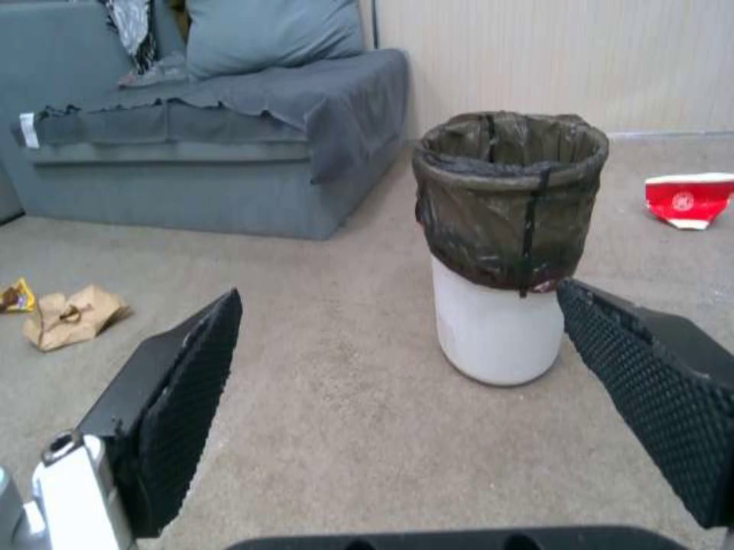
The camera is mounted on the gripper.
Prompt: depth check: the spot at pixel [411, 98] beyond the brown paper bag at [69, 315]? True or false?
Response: true

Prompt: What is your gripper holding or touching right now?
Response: Nothing; it's empty.

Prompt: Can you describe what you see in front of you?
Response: Between my open gripper fingers I see a white bin lined with a dark plastic bag on a carpeted floor, with a blue-grey couch behind it and bits of litter lying to the left and right.

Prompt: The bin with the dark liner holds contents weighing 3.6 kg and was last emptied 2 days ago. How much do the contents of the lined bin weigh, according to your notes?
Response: The contents of the lined bin weigh 3.6 kg.

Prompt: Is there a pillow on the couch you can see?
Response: Yes, there is a pillow on the couch.

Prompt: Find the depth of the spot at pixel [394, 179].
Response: 49.4 inches

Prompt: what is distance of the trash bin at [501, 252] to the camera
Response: 17.9 inches

